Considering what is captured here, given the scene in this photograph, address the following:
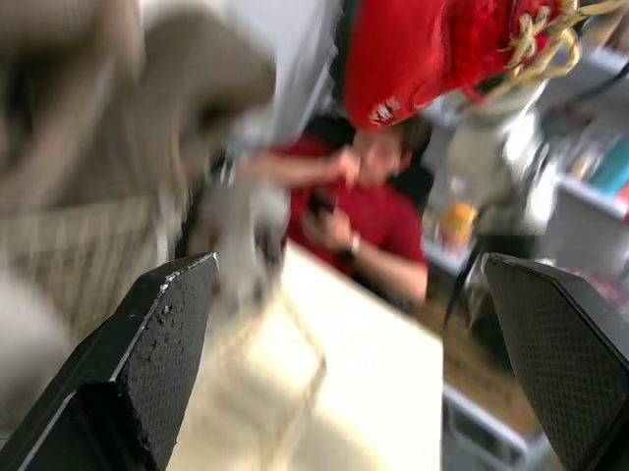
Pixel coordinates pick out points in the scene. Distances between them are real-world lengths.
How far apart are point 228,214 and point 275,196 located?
0.037 meters

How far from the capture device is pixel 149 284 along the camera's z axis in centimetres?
7.4

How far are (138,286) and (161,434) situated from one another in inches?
1.07

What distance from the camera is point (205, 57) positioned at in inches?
7.60

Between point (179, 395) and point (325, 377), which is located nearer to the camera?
point (179, 395)

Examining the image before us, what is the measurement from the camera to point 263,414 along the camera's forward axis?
14.47 inches

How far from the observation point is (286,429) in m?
0.366

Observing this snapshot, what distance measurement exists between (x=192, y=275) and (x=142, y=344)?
0.080 ft

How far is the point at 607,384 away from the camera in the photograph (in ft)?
0.198

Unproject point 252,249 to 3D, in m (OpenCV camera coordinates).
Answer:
(-0.040, 0.009, 0.241)

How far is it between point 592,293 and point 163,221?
0.208m

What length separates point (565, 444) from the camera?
0.069m

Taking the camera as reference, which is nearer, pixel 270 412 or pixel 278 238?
pixel 278 238

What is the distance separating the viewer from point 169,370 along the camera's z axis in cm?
7.3

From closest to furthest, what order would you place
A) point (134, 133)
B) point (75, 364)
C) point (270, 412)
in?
point (75, 364)
point (134, 133)
point (270, 412)

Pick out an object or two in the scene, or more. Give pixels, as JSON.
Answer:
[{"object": "person", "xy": [379, 210]}, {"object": "wire basket", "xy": [79, 264]}]

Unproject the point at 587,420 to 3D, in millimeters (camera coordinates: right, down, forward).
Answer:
(46, 31, 64)

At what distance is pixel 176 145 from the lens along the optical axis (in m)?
0.201
